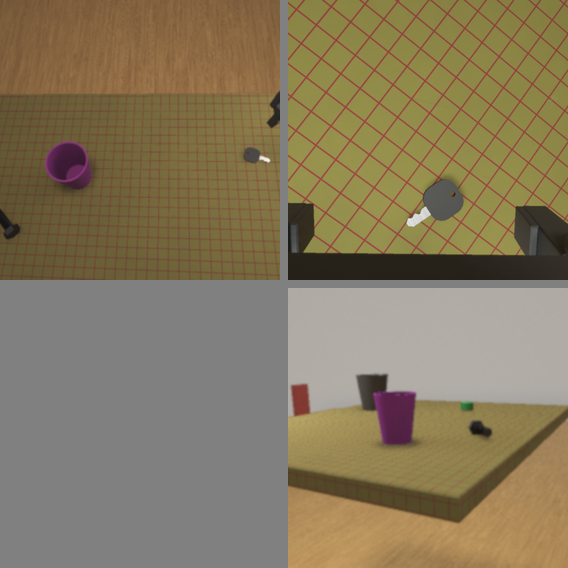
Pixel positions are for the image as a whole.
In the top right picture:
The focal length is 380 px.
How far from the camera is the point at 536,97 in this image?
0.993 feet

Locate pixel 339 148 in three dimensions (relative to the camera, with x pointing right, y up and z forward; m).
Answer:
(-0.064, -0.007, 0.272)

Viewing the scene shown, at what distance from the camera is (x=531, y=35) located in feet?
0.99

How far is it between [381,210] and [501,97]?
12.6 centimetres

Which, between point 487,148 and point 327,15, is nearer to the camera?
point 327,15

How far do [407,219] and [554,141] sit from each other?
13.2 centimetres

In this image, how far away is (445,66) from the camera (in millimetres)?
289

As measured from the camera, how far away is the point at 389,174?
0.916 ft

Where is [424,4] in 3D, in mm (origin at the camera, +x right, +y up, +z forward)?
(-3, 102, 286)

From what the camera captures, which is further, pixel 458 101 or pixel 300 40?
pixel 458 101

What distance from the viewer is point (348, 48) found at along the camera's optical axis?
0.901 feet

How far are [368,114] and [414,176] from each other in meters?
0.06

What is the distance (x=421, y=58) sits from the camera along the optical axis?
0.935 feet

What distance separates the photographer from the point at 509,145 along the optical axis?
0.977ft

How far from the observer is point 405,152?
0.28 m

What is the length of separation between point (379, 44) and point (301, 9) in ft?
0.20
